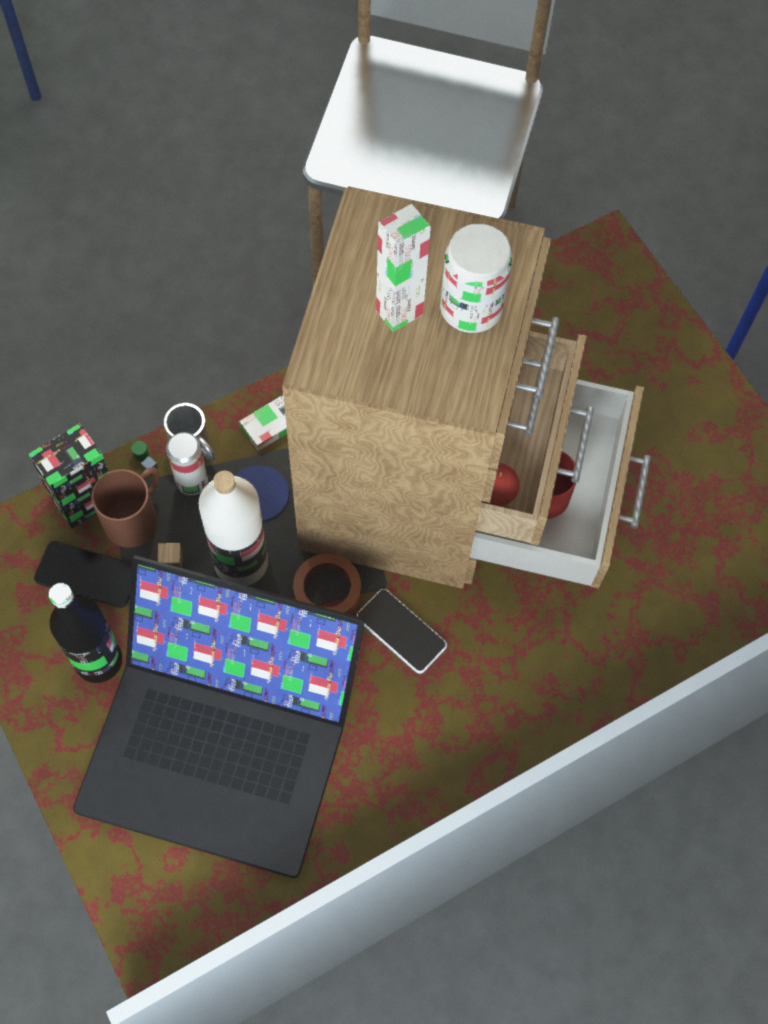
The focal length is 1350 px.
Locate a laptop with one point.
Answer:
[223,718]

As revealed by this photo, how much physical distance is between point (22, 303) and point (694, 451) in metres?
1.72

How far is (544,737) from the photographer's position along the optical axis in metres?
2.08

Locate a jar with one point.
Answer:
[475,278]

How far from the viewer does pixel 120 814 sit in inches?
79.03

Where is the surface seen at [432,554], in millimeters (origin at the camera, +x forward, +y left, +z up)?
(2073, -75, -65)

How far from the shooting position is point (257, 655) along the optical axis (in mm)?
2023

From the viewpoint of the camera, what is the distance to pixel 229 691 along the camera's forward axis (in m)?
2.08

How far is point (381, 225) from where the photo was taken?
1.56 metres

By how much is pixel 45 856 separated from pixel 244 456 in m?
1.00

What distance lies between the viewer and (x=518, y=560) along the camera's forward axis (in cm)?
203.8

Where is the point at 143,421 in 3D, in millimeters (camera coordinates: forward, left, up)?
(3099, 554, 208)

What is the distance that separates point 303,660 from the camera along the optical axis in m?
2.01

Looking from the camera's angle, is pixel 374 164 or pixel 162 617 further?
pixel 374 164

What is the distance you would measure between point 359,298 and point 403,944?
4.738 ft

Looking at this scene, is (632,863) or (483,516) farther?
(632,863)

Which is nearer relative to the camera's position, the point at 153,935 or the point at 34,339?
the point at 153,935

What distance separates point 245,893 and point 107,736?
0.32 metres

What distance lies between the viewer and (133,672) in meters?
2.10
